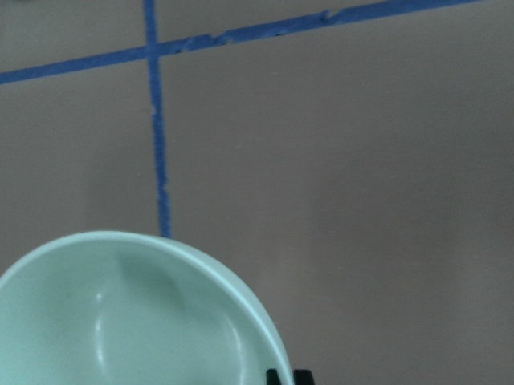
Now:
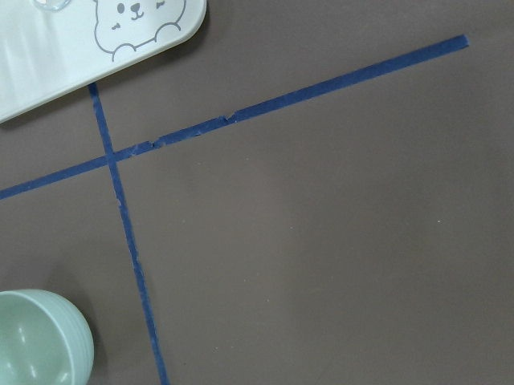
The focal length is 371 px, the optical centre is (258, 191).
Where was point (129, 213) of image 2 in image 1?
[164, 126]
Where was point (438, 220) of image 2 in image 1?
out of view
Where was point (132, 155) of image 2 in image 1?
[183, 50]
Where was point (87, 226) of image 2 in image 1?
[103, 136]
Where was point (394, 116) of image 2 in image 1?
out of view
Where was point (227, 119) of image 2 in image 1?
[327, 18]
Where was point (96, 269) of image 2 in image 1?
[106, 192]
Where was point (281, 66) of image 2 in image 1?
out of view
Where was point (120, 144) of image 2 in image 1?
[168, 34]
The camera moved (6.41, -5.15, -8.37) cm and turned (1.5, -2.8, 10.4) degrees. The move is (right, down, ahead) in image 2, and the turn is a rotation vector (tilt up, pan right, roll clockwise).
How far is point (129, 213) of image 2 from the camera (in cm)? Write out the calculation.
Match in image 1: (164, 126)
Lens distortion: small
Corrected for the turn = (164, 126) rotated by (-1.5, 2.8, -10.4) degrees = (174, 153)
Disparity in y = 153 - 213 = -60 px
Pixels from centre = 153 - 191 = -38 px
Depth = (focal length * move down - pixels from centre * move ahead) / disparity = (371 * (-5.15) - (-38) * (-8.37)) / (-60) = (-1910.65 - 318.06) / (-60) = -2228.71 / (-60) = 37.1 cm
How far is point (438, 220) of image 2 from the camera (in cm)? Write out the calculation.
Match in image 1: out of view, so can't triangulate
Depth ~ 28.2 cm
